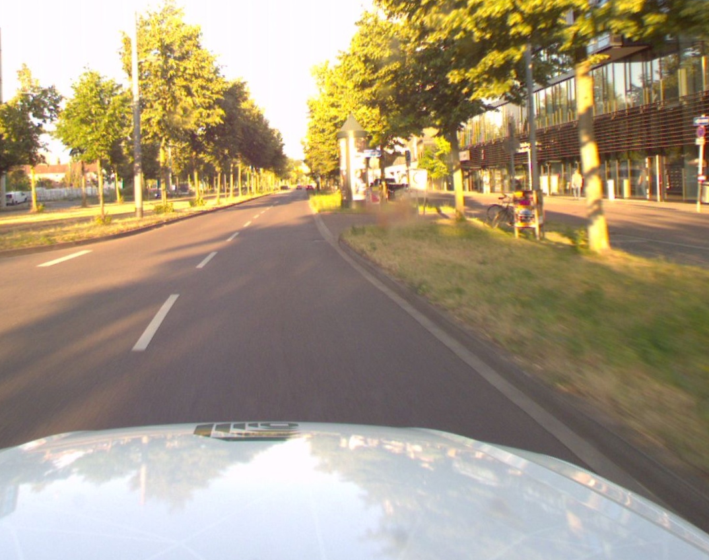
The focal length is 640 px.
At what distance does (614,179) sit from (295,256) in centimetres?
3111

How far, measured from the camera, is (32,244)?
1413 cm

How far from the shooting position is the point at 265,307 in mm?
7994

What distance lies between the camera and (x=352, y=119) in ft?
118

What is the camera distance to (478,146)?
69008 millimetres

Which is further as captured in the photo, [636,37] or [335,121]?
[335,121]

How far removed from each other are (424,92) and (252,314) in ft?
48.0

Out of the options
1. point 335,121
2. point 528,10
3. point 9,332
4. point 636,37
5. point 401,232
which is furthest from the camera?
point 335,121

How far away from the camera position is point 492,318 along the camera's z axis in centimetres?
649

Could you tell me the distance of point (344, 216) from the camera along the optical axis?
29.2m

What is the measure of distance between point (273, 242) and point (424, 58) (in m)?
7.39

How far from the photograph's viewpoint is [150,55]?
28.1m

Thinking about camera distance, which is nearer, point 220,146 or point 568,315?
point 568,315

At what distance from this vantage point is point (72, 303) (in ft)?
26.3

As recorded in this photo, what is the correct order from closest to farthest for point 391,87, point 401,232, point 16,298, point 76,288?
point 16,298 < point 76,288 < point 401,232 < point 391,87

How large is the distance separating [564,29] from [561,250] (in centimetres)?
431

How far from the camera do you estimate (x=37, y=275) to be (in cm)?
1035

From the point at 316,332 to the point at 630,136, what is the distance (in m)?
36.1

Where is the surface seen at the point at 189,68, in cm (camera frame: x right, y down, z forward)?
(-797, -990, 2881)

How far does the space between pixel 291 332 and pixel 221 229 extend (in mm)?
15890

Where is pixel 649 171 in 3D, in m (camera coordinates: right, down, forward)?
(15.10, -5.89, 36.69)

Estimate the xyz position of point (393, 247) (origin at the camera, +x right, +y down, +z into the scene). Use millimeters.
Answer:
(673, -679, 13394)

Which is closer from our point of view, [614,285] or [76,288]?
[614,285]
